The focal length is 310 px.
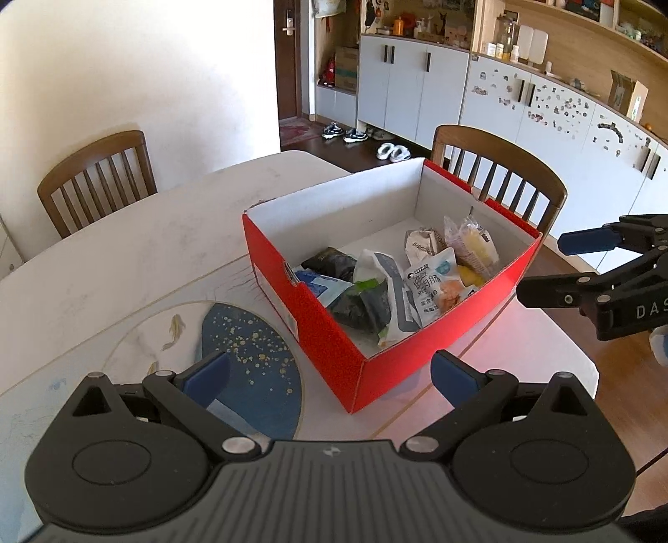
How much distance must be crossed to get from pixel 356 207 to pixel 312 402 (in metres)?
0.256

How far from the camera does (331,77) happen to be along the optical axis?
8.211 ft

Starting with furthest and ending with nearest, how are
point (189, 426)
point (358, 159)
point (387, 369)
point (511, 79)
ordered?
point (358, 159) > point (511, 79) > point (387, 369) > point (189, 426)

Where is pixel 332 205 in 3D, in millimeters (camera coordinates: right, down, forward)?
(2, -91, 388)

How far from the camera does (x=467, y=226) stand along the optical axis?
33.4 centimetres

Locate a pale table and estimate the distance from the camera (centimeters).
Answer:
[125, 251], 44.2 centimeters

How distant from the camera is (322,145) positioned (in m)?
2.551

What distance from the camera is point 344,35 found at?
7.520 ft

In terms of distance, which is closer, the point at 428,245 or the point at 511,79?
the point at 428,245

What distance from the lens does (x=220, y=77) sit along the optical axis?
1.007 metres

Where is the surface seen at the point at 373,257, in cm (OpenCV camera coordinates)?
(4.2, -2.0, 30.6)

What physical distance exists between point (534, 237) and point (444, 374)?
29.5 cm

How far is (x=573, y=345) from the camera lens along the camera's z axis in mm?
328

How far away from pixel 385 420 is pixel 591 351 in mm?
1574

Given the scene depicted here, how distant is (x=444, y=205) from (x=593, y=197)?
159.0 cm

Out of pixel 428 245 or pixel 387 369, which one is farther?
pixel 428 245

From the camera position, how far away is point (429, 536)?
34 mm

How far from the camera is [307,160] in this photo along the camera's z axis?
650mm
